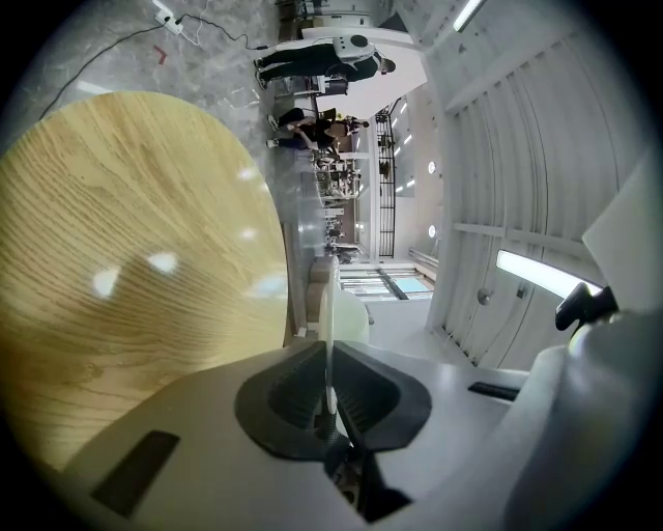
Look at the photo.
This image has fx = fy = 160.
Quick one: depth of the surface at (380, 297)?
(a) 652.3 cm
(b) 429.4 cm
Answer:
b
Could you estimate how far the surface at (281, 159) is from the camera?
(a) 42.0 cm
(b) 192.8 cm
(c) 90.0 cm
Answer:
b
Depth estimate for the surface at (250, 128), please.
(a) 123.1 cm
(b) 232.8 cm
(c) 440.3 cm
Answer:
a
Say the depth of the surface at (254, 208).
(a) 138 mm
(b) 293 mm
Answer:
b
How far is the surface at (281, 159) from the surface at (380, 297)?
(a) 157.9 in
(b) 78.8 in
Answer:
a
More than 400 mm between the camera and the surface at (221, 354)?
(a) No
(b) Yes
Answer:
a
